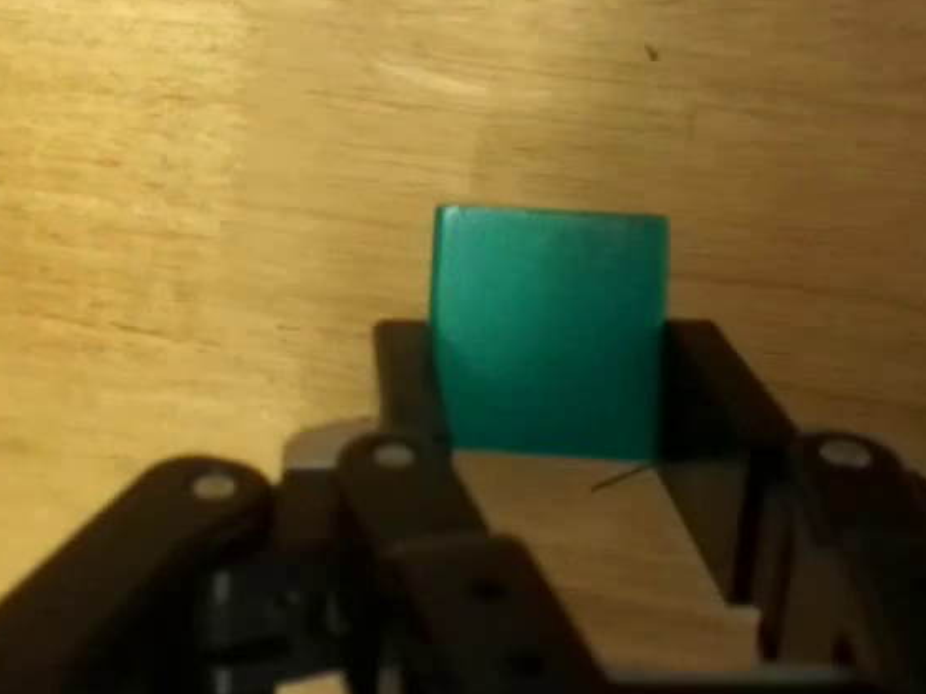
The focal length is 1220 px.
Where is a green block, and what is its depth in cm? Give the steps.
Position in the image: (544, 277)
Opposite edges: (541, 453), (553, 210)
Span in the image = sqrt((553 - 541)^2 + (453 - 210)^2) = 243 px
True span: about 3.3 cm
Distance from the camera = focal length * true span / span in the image = 1220 * 3.3 / 243 = 16.6 cm
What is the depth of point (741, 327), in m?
0.242
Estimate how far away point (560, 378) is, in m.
0.167
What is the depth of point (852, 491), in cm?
11.9
